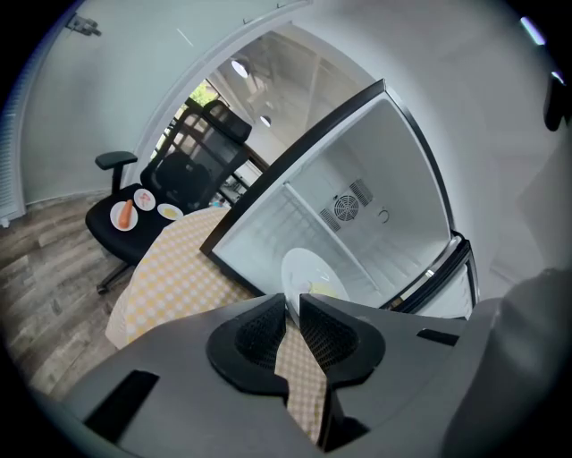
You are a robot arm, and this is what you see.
**Tell me the distance between the camera and the surface at column 273, row 114. (in metres)**
about 3.569 metres

**Give the depth of the surface at column 342, row 225 relative to the camera. (in metres)**
about 0.426 metres

**Work out how far the surface at column 299, row 238 is from the camera's viewpoint. (in metres)**
about 0.441 metres

**what is distance of the surface at column 197, row 228 to the camera
(in metres)**
about 0.311 metres

**How far off is the surface at column 298, row 184 from whoever took this picture (metres)?**
about 0.384 metres

**Could you tell me how far apart the surface at column 197, row 228 and the surface at column 298, row 184 really are (metres)?**
about 0.303 metres

**Can you tell how far the surface at column 385, row 303 is from the camera (metres)?**
about 0.271 metres

